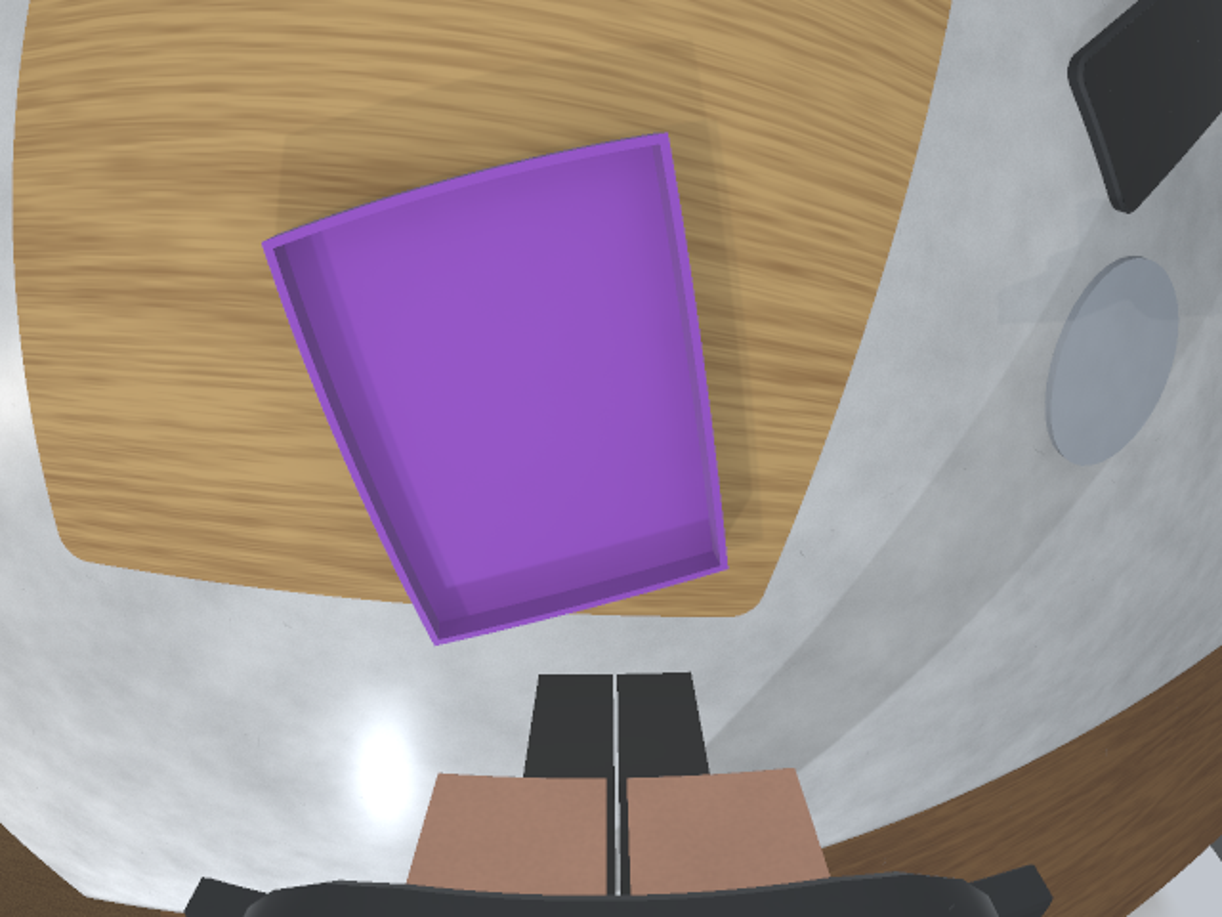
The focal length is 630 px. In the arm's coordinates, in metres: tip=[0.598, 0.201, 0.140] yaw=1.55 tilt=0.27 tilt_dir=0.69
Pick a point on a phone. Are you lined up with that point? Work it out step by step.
Phone: pixel (1148, 92)
Going straight down, the gripper lands at: (548, 420)
Error right in the image ≈ 0.238 m
Error up in the image ≈ 0.129 m
Image right, in the arm's axes = (cos(yaw), sin(yaw)) = (cos(1.55), sin(1.55)) = (0.021, 1.000)
Image up, in the arm's axes = (-sin(yaw), cos(yaw)) = (-1.000, 0.021)
Move = error right × image right + error up × image up = 0.238 × (0.021, 1.000) + 0.129 × (-1.000, 0.021) = (-0.124, 0.241) m
New position = tip + move = (0.598, 0.201) + (-0.124, 0.241) = (0.474, 0.442) m
Distance to move = √((-0.124)² + 0.241²) = 0.271 m
Lined up (within 0.02 m)? 0.271 ≥ 0.02, so no
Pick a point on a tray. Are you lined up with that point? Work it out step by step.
Tray: pixel (516, 383)
Going straight down, the gripper lands at: (548, 420)
Error right in the image ≈ -0.009 m
Error up in the image ≈ 0.013 m
Image right, in the arm's axes = (cos(yaw), sin(yaw)) = (cos(1.55), sin(1.55)) = (0.021, 1.000)
Image up, in the arm's axes = (-sin(yaw), cos(yaw)) = (-1.000, 0.021)
Move = error right × image right + error up × image up = -0.009 × (0.021, 1.000) + 0.013 × (-1.000, 0.021) = (-0.013, -0.009) m
New position = tip + move = (0.598, 0.201) + (-0.013, -0.009) = (0.585, 0.192) m
Distance to move = √((-0.013)² + (-0.009)²) = 0.016 m
Lined up (within 0.02 m)? 0.016 < 0.02, so yes
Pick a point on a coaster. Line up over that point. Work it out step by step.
Coaster: pixel (1112, 360)
Going straight down, the gripper lands at: (548, 420)
Error right in the image ≈ 0.249 m
Error up in the image ≈ 0.008 m
Image right, in the arm's axes = (cos(yaw), sin(yaw)) = (cos(1.55), sin(1.55)) = (0.021, 1.000)
Image up, in the arm's axes = (-sin(yaw), cos(yaw)) = (-1.000, 0.021)
Move = error right × image right + error up × image up = 0.249 × (0.021, 1.000) + 0.008 × (-1.000, 0.021) = (-0.003, 0.249) m
New position = tip + move = (0.598, 0.201) + (-0.003, 0.249) = (0.595, 0.450) m
Distance to move = √((-0.003)² + 0.249²) = 0.249 m
Lined up before moving (within 0.02 m)? 0.249 ≥ 0.02, so no
